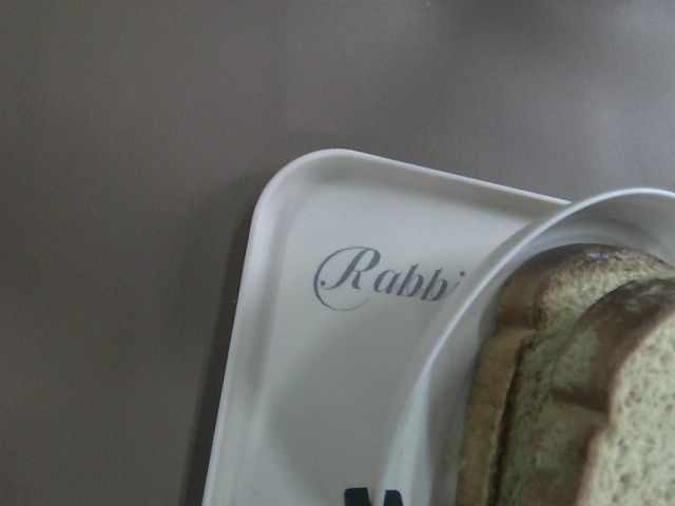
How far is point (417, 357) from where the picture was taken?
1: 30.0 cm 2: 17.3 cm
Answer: 2
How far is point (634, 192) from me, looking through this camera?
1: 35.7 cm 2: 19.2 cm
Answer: 2
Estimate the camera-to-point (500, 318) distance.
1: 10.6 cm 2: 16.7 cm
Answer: 2
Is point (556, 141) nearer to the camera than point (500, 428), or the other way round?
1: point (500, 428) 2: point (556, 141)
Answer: 1
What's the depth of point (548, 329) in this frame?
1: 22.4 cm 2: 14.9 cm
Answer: 2
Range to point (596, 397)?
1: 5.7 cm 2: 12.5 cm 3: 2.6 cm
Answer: 2
